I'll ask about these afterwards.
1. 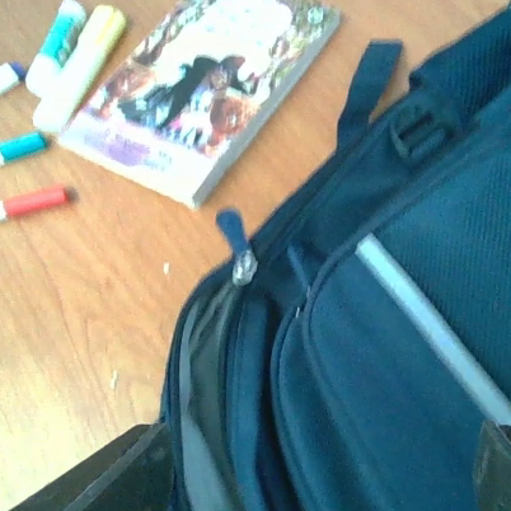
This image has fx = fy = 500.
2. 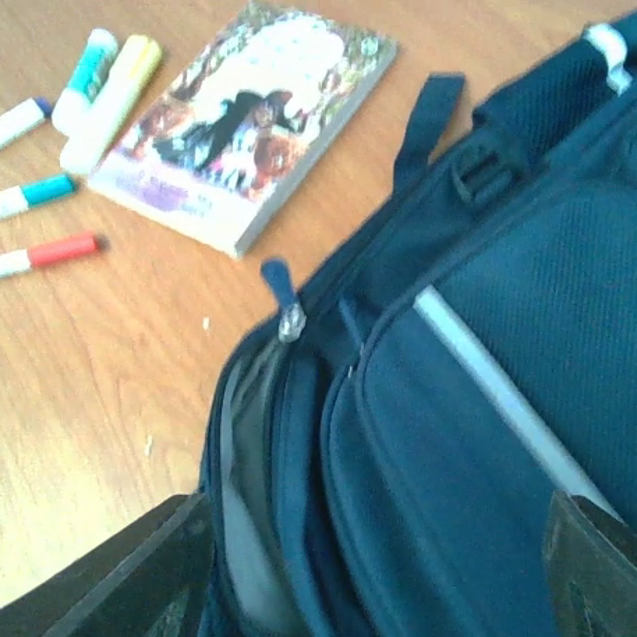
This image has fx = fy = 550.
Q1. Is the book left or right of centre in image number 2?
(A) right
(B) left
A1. (B) left

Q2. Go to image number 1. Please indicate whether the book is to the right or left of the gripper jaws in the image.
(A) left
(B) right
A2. (A) left

